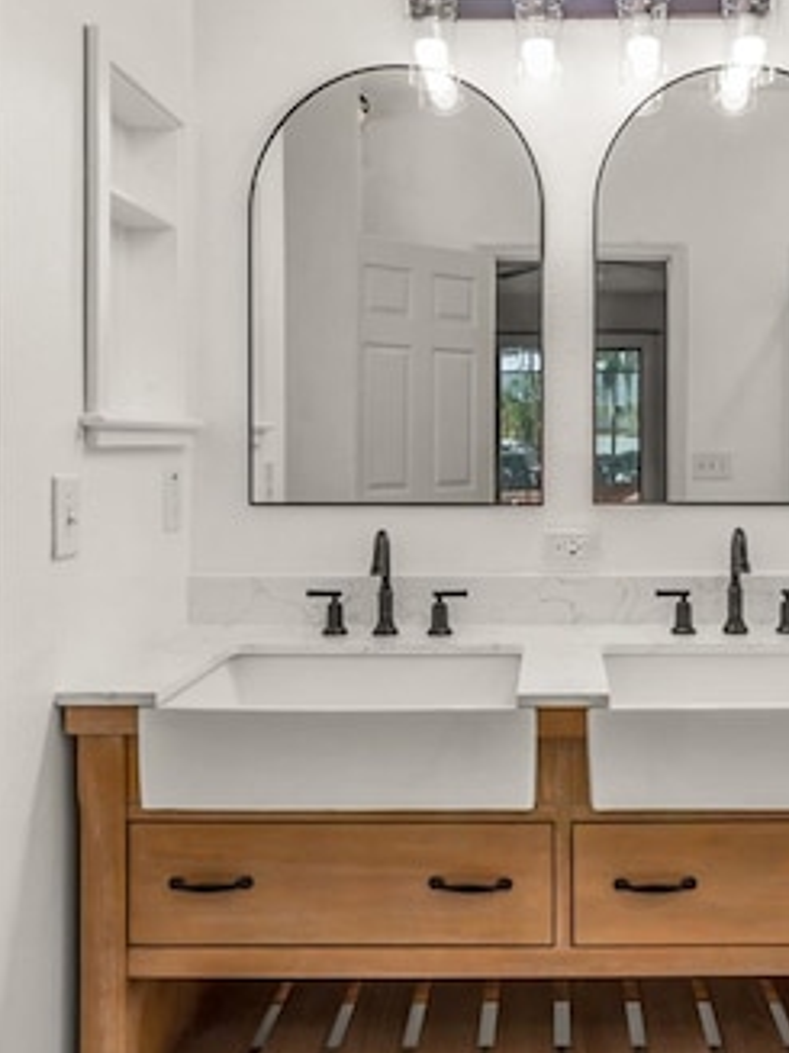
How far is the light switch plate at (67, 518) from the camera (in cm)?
164.7
